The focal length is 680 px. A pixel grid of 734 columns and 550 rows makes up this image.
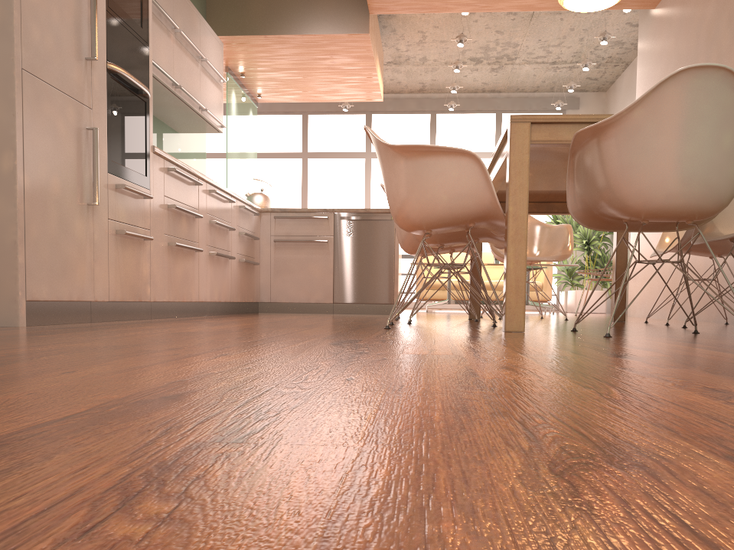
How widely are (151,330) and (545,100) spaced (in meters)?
9.65

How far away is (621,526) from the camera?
311mm

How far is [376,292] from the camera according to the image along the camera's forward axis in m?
5.76

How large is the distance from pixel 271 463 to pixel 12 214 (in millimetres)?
2299

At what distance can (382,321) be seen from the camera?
3717 millimetres

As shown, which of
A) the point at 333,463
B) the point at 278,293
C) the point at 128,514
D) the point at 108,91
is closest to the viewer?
the point at 128,514

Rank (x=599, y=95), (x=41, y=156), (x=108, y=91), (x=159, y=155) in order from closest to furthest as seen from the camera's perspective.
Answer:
(x=41, y=156) → (x=108, y=91) → (x=159, y=155) → (x=599, y=95)

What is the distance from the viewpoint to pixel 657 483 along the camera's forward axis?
39 cm

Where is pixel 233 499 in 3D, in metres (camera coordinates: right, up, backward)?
(-0.07, -0.12, -0.35)

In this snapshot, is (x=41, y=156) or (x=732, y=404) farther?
(x=41, y=156)

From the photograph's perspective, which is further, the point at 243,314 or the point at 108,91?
the point at 243,314

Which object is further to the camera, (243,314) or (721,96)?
(243,314)

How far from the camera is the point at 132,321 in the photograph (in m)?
3.12

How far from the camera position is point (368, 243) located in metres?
5.79

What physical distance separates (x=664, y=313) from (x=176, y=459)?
5.89 meters

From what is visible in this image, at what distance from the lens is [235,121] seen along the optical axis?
7834 mm

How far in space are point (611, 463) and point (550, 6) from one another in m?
6.61

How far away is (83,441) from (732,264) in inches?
189

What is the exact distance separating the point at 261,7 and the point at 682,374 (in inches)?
253

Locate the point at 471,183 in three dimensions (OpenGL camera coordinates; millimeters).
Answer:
(410, 356, -2690)

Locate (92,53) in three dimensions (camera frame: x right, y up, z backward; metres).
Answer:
(-1.13, 0.90, -2.89)

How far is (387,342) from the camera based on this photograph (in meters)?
1.78

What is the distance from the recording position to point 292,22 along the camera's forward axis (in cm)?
666
